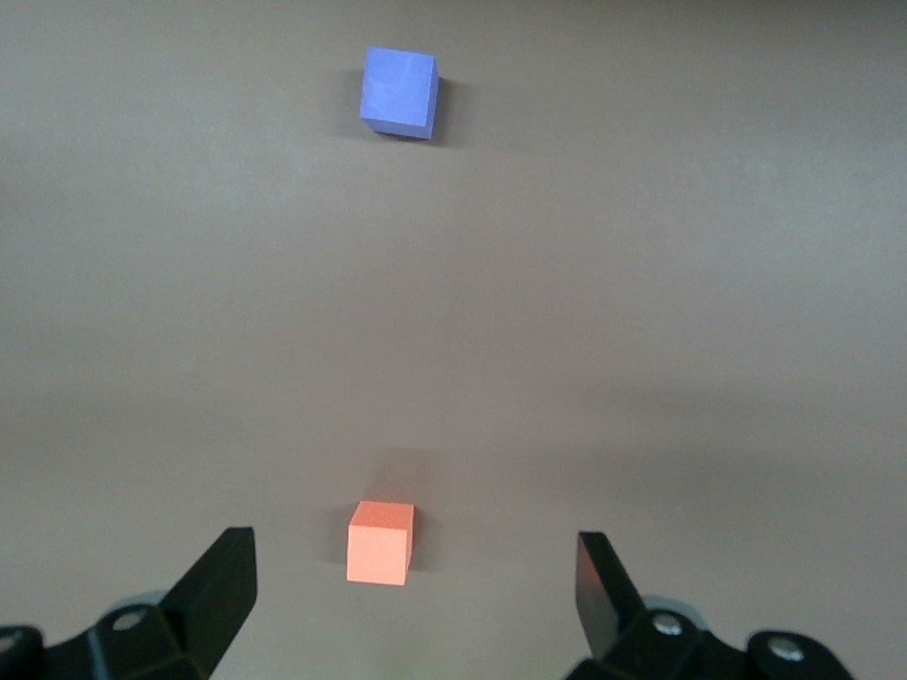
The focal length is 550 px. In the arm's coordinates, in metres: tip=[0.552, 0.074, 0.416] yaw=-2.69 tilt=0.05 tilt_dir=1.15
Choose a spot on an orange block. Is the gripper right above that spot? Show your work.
Orange block: pixel (379, 548)
Spot straight below the gripper: (459, 338)
Offset right in the image ≈ -0.084 m
Offset up in the image ≈ -0.207 m
Image right, in the arm's axes = (cos(yaw), sin(yaw)) = (cos(-2.69), sin(-2.69)) = (-0.900, -0.436)
Image up, in the arm's axes = (-sin(yaw), cos(yaw)) = (0.436, -0.900)
Move = offset right × image right + offset up × image up = -0.084 × (-0.900, -0.436) + (-0.207) × (0.436, -0.900) = (-0.015, 0.223) m
New position = tip + move = (0.552, 0.074) + (-0.015, 0.223) = (0.537, 0.297) m
Length of the move = √((-0.015)² + 0.223²) = 0.224 m
Lined up (within 0.02 m)? 0.224 ≥ 0.02, so no
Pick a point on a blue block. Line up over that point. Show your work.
Blue block: pixel (401, 78)
Spot straight below the gripper: (459, 338)
Offset right in the image ≈ -0.045 m
Offset up in the image ≈ 0.241 m
Image right, in the arm's axes = (cos(yaw), sin(yaw)) = (cos(-2.69), sin(-2.69)) = (-0.900, -0.436)
Image up, in the arm's axes = (-sin(yaw), cos(yaw)) = (0.436, -0.900)
Move = offset right × image right + offset up × image up = -0.045 × (-0.900, -0.436) + 0.241 × (0.436, -0.900) = (0.146, -0.197) m
New position = tip + move = (0.552, 0.074) + (0.146, -0.197) = (0.698, -0.123) m
Length of the move = √(0.146² + (-0.197)²) = 0.245 m
Lined up before moving (within 0.02 m)? 0.245 ≥ 0.02, so no
